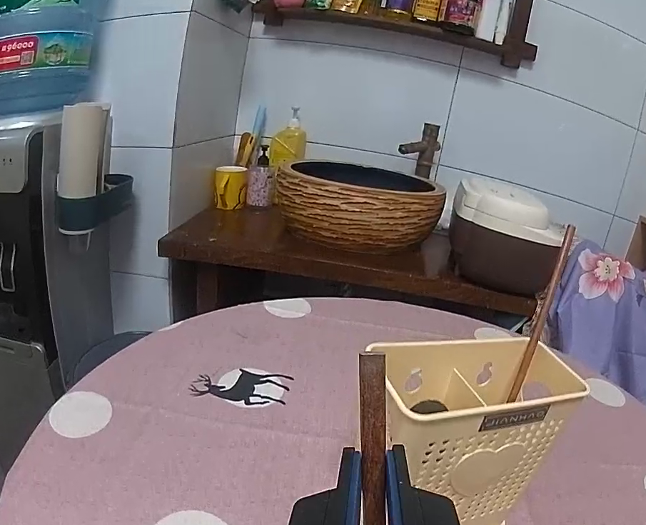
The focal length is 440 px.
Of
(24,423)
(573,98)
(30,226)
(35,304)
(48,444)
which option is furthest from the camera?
(573,98)

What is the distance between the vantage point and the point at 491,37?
100.2 cm

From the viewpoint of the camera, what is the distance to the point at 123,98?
2.784ft

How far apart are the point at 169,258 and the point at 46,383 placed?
39.3cm

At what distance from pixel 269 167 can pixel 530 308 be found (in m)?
0.728

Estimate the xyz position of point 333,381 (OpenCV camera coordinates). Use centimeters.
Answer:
(1.1, 13.4, 48.4)

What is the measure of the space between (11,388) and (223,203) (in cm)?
70.3

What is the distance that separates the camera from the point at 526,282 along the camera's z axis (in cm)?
80.3

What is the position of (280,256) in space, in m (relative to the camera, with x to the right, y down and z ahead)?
(-0.084, -0.014, 0.859)

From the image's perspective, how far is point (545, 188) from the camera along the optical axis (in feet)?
3.907

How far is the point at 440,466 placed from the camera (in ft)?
0.741

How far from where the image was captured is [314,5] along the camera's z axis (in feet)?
3.378

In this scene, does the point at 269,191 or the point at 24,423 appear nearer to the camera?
the point at 24,423

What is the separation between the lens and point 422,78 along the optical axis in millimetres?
1141

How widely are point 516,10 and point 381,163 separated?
0.612m

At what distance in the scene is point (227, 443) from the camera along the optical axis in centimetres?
37.0

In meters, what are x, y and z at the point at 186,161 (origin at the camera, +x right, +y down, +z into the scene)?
(-0.313, -0.241, 0.960)

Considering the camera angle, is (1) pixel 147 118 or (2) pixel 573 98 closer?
(1) pixel 147 118

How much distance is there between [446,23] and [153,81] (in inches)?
27.99

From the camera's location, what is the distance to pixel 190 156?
3.222ft

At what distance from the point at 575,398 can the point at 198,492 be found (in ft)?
0.971

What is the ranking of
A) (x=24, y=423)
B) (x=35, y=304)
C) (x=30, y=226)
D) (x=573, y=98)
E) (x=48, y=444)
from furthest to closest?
1. (x=573, y=98)
2. (x=24, y=423)
3. (x=35, y=304)
4. (x=30, y=226)
5. (x=48, y=444)

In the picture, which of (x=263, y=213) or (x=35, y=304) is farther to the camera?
(x=263, y=213)
